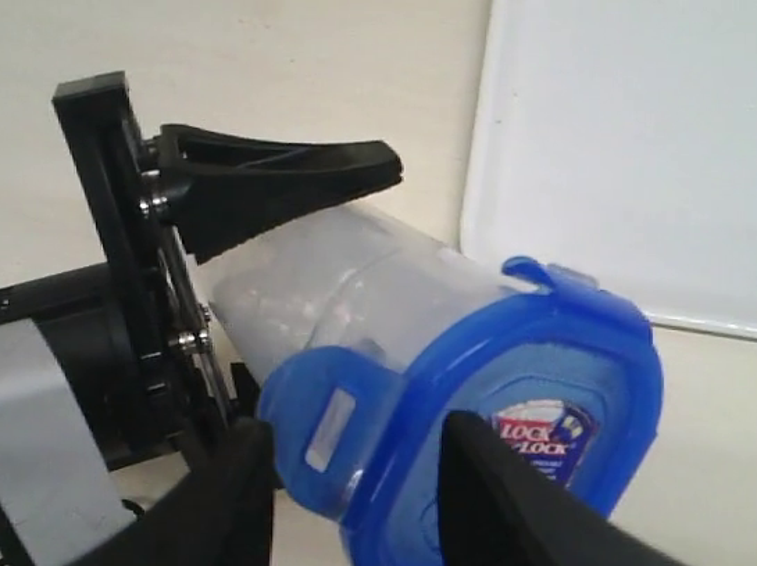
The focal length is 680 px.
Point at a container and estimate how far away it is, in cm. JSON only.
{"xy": [371, 332], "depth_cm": 15.7}
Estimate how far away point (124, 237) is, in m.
0.177
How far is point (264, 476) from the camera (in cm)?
10.7
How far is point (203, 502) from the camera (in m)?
0.085
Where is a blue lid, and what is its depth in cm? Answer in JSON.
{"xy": [350, 416], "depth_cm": 14.7}
